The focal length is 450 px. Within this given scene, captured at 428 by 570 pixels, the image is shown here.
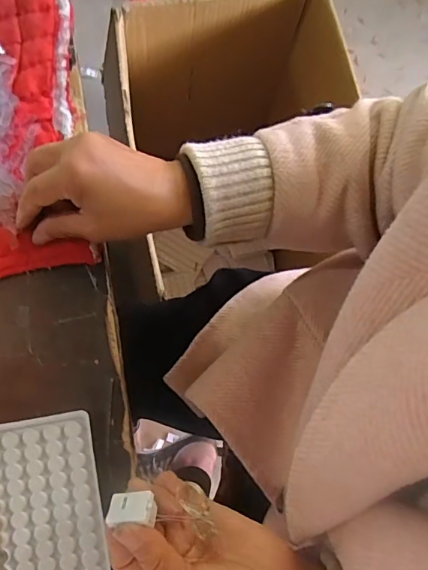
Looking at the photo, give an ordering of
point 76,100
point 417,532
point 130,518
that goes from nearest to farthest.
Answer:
point 417,532 → point 130,518 → point 76,100

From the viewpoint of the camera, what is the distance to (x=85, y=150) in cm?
31.7

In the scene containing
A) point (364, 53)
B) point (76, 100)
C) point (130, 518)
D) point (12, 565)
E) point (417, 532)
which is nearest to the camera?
point (417, 532)

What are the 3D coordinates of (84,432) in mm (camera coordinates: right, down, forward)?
(-100, 113, 325)

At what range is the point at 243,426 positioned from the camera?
1.249ft

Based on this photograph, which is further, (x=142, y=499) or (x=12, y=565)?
(x=12, y=565)

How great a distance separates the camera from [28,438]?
318mm

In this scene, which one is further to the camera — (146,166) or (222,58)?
(222,58)

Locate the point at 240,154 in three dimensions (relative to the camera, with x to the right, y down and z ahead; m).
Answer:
(0.016, -0.091, 0.347)

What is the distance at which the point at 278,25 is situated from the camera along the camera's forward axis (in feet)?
2.657

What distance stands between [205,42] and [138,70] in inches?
4.72

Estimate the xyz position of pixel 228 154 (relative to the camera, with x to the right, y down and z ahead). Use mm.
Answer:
(8, -91, 347)

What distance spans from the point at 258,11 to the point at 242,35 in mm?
45

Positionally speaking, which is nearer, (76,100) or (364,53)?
(76,100)

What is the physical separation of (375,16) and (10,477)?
1.511 metres

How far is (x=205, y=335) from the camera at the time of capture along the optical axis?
466 millimetres

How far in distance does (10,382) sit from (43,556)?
0.132 m

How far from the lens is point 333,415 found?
0.761 feet

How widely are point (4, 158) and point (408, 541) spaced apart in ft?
1.292

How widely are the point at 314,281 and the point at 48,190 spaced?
0.246 m

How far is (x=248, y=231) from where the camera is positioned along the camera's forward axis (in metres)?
0.369

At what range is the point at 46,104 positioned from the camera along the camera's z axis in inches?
15.86

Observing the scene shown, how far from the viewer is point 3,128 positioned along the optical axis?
1.288 feet
